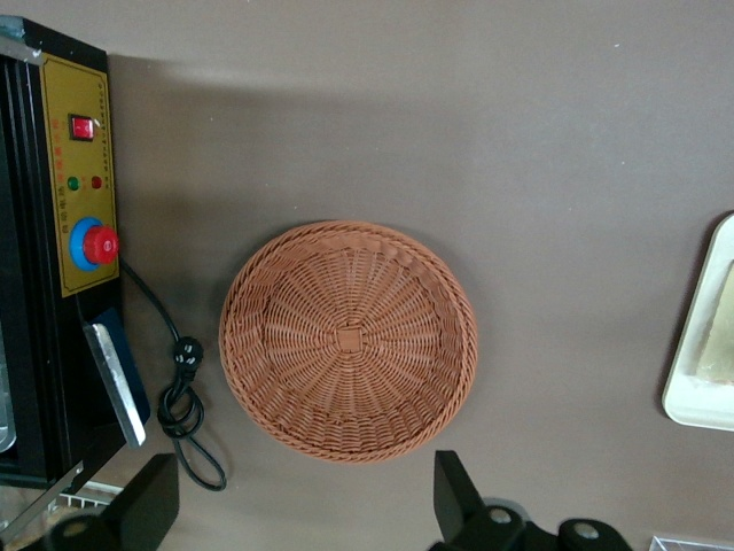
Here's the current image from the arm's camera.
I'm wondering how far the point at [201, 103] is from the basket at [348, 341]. ~32.2 centimetres
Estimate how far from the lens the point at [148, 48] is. ~49.2 centimetres
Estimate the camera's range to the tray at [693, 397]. ~54.0 centimetres
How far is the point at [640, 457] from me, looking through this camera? ~56.8 centimetres
